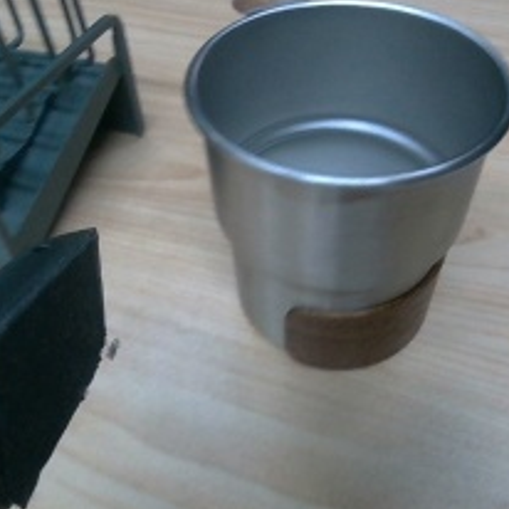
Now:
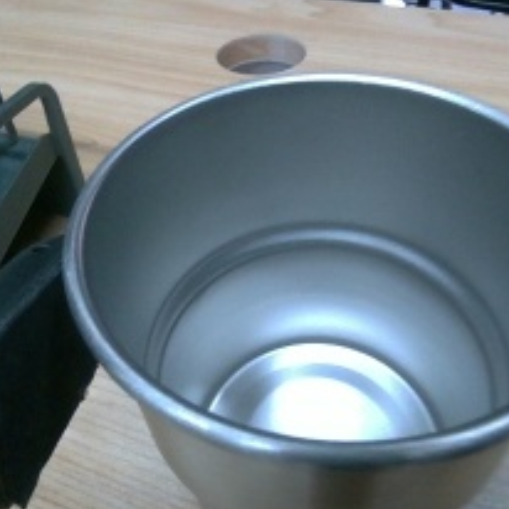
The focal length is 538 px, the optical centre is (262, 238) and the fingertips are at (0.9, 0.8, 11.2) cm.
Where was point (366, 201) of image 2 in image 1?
[365, 93]
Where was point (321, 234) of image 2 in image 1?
[333, 120]
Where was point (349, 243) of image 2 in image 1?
[353, 126]
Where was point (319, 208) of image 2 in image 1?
[329, 99]
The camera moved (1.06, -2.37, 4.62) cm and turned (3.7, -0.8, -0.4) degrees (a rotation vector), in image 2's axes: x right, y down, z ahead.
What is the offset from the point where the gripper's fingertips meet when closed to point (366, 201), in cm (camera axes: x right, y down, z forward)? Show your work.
In image 1: (365, 93)
Lens distortion: small
Without the rotation = (365, 93) rotated by (-3.7, 0.8, 0.4) degrees = (372, 130)
Parallax in y = 130 − 201 = -71 px
Pixels from centre = 130 − 238 = -108 px
Depth = (focal length × move down − pixels from centre × move ahead) / parallax = (538 × (-2.37) − (-108) × 4.62) / (-71) = (-1275.06 − (-498.96)) / (-71) = -776.1 / (-71) = 10.9 cm
Right of the camera = (x − centre x) × depth / focal length = (366 − 262) × 10.9 / 538 = 2.1 cm
Down from the camera = (y − centre y) × depth / focal length = (201 − 238) × 10.9 / 538 = -0.7 cm
From the fingertips = (right, down, depth) − fingertips = (2.1, -0.7, 10.9) − (0.9, 0.8, 11.2) = (1.2, -1.5, -0.3) cm
Is that point where the fingertips would close? maybe
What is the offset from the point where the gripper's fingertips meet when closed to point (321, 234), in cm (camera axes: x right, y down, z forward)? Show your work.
In image 1: (333, 120)
Lens distortion: small
Without the rotation = (333, 120) rotated by (-3.7, 0.8, 0.4) degrees = (340, 156)
Parallax in y = 156 − 234 = -78 px
Pixels from centre = 156 − 238 = -82 px
Depth = (focal length × move down − pixels from centre × move ahead) / parallax = (538 × (-2.37) − (-82) × 4.62) / (-78) = (-1275.06 − (-378.84)) / (-78) = -896.22 / (-78) = 11.5 cm
Right of the camera = (x − centre x) × depth / focal length = (321 − 262) × 11.5 / 538 = 1.3 cm
Down from the camera = (y − centre y) × depth / focal length = (234 − 238) × 11.5 / 538 = -0.1 cm
From the fingertips = (right, down, depth) − fingertips = (1.3, -0.1, 11.5) − (0.9, 0.8, 11.2) = (0.4, -0.9, 0.3) cm
Is that point where the fingertips would close? maybe
